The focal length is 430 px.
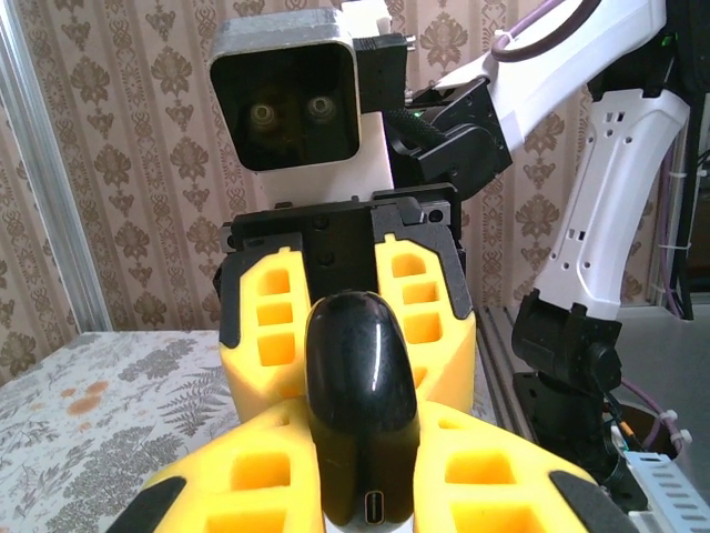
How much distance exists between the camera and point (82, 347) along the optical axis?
0.741 metres

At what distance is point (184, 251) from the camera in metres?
0.778

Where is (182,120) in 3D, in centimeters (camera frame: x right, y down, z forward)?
(-28.7, -23.8, 69.9)

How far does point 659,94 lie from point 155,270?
781 millimetres

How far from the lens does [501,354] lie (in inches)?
24.05

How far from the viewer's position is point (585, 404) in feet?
1.335

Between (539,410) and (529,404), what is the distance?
45 millimetres

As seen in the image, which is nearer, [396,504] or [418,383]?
[396,504]

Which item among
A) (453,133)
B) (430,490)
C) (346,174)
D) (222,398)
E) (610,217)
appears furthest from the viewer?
(222,398)

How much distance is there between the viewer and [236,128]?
13.2cm

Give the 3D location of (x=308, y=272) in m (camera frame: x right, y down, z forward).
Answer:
(-0.019, 0.002, 0.168)

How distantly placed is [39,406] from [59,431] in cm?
8.5

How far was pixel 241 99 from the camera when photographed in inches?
4.92

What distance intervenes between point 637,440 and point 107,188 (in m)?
0.855

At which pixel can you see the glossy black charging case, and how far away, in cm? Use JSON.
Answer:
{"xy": [361, 411], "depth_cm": 6.8}

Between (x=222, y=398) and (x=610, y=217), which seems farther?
(x=222, y=398)

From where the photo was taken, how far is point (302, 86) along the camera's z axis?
12.6 cm

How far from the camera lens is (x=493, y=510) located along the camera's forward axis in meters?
0.056
